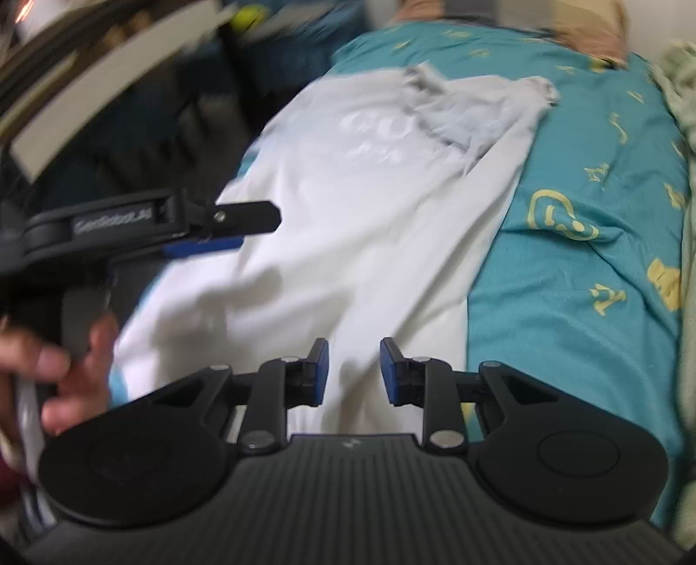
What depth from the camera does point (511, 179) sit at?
12.16 inches

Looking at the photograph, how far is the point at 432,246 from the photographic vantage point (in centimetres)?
27.2

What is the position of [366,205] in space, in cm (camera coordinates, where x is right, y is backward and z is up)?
(1.4, -32.7, 6.6)

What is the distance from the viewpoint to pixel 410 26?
0.692 meters

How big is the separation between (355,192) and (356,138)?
0.369ft

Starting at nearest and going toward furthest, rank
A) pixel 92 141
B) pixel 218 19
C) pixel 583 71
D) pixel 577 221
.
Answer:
pixel 577 221 → pixel 583 71 → pixel 218 19 → pixel 92 141

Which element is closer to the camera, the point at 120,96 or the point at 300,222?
the point at 300,222

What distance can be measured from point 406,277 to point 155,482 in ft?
0.794

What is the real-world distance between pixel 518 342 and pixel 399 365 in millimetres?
180

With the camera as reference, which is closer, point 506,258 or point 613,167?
point 506,258

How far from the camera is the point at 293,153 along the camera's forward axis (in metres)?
0.385

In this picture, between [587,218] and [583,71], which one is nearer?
[587,218]

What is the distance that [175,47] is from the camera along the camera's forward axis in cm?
51.0

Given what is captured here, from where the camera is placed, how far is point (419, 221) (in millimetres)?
294

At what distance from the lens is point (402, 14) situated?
77.3cm

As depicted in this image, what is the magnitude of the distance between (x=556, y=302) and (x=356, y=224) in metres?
0.202

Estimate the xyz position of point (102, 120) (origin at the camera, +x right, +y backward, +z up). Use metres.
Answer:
(-0.841, -0.743, 0.500)

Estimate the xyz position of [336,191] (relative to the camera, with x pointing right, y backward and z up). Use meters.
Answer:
(-0.018, -0.348, 0.086)

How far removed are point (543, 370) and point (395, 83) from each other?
1.447 feet

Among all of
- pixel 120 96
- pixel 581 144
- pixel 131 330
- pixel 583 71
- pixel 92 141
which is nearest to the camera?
pixel 131 330

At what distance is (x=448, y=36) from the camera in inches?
24.35

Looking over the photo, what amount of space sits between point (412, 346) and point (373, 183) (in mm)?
187

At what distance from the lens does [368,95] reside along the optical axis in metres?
0.446
